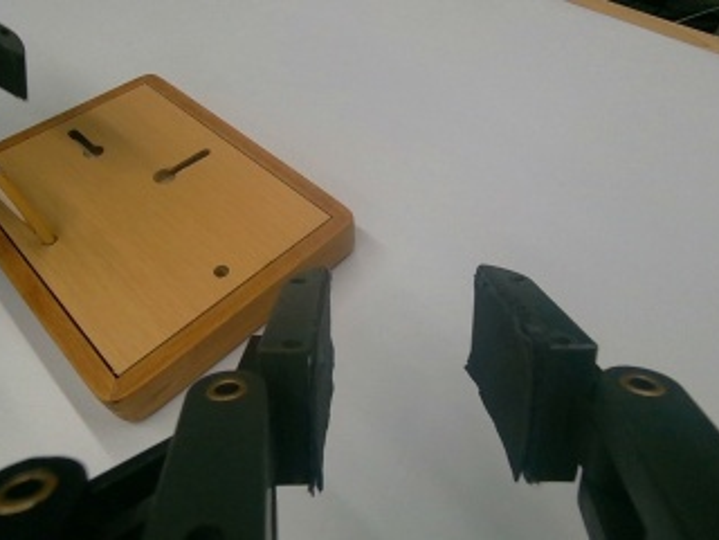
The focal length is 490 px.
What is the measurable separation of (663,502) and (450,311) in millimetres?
159

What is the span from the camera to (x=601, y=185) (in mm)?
256

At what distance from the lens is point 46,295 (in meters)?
0.191

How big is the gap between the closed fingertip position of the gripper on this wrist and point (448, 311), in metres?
0.102

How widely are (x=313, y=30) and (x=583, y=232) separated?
0.243 meters

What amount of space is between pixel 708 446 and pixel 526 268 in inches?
6.74

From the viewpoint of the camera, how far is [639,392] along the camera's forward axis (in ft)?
0.220

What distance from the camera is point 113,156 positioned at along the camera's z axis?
240 mm

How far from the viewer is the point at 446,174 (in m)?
0.262

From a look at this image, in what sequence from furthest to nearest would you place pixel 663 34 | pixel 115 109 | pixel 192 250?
pixel 663 34, pixel 115 109, pixel 192 250

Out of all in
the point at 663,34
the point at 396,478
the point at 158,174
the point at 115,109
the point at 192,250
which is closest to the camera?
the point at 396,478

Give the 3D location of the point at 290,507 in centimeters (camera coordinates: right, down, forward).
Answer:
(-2.3, 8.0, 16.4)

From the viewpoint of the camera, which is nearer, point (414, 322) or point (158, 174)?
point (414, 322)

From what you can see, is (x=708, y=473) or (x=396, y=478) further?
(x=396, y=478)

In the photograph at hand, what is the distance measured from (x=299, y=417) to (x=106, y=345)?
0.133m

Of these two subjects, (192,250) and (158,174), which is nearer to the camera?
(192,250)

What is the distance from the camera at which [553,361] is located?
7.2cm

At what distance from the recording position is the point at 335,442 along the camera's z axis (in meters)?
0.177

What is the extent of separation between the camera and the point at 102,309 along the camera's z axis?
0.186 m

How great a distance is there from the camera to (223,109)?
0.978 feet

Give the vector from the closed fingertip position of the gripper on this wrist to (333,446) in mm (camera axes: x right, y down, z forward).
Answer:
(-18, 57, 64)

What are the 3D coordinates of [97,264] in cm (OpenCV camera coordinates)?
(-10.7, -0.2, 20.0)

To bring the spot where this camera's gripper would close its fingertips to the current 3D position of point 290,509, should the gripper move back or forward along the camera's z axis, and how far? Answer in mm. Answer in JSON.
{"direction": "forward", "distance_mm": 52}

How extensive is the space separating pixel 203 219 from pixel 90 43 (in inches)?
8.89

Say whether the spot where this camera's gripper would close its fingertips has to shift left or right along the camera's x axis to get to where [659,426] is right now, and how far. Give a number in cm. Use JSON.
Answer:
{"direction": "right", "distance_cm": 2.8}

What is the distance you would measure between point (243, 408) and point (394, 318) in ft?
0.479

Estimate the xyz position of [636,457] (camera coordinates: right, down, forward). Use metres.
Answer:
(0.033, 0.022, 0.057)
